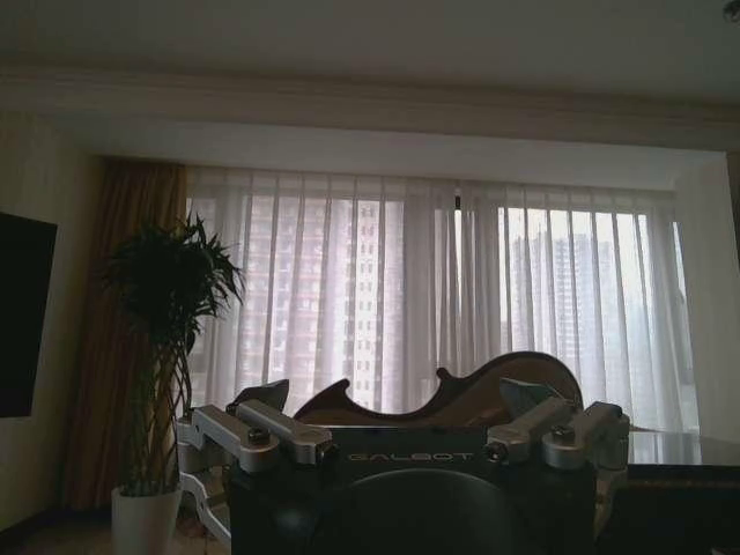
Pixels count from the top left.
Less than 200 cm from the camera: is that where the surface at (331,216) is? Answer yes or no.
no
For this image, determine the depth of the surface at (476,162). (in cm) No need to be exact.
approx. 290 cm
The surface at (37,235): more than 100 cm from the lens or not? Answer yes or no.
yes
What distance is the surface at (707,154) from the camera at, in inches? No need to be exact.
approx. 102 in
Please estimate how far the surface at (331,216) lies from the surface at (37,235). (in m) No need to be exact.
approx. 1.72 m
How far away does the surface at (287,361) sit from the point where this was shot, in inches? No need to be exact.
approx. 121 in
